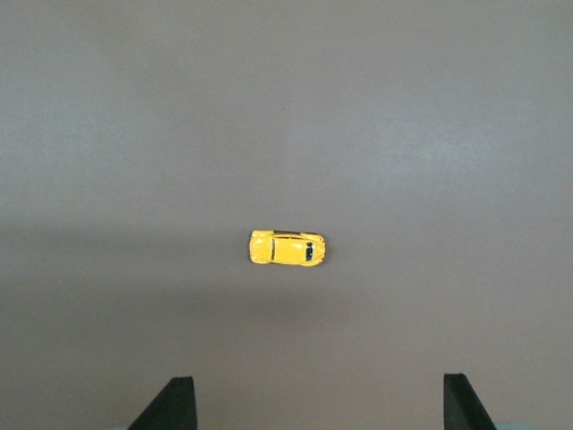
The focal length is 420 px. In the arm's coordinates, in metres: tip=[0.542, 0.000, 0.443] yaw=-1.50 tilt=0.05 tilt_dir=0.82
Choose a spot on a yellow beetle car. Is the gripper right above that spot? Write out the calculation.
Yellow beetle car: at (294, 248)
Going straight down, the gripper lands at: (347, 243)
Error right in the image ≈ -0.071 m
Error up in the image ≈ -0.002 m
Image right, in the arm's axes = (cos(yaw), sin(yaw)) = (cos(-1.50), sin(-1.50)) = (0.071, -0.997)
Image up, in the arm's axes = (-sin(yaw), cos(yaw)) = (0.997, 0.071)
Move = error right × image right + error up × image up = -0.071 × (0.071, -0.997) + (-0.002) × (0.997, 0.071) = (-0.007, 0.071) m
Goal = tip + move = (0.542, 0.000) + (-0.007, 0.071) = (0.535, 0.071) m
Length of the move = √((-0.007)² + 0.071²) = 0.071 m
Lined up (within 0.02 m)? 0.071 ≥ 0.02, so no
